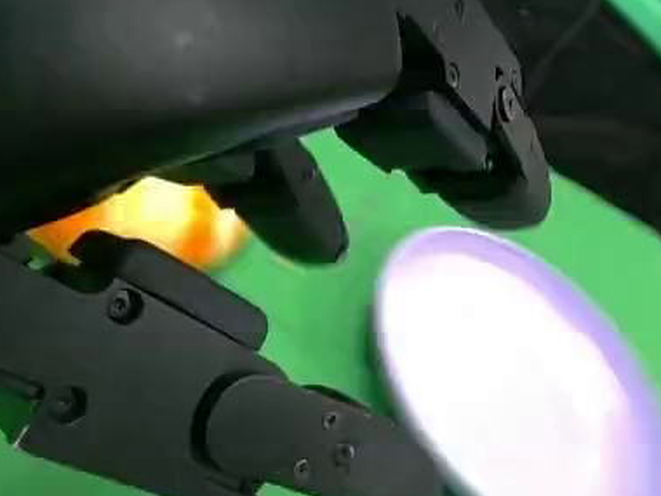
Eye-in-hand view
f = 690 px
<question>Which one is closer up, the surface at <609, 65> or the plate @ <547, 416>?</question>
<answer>plate @ <547, 416></answer>
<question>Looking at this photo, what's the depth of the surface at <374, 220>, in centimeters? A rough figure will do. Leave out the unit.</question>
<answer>40</answer>
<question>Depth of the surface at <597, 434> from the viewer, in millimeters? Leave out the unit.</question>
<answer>367</answer>
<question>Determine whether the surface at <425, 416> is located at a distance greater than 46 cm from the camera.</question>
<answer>No</answer>
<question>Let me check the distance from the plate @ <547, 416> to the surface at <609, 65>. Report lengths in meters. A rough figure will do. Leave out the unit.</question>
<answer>0.72</answer>
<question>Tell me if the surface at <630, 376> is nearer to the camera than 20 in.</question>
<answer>Yes</answer>
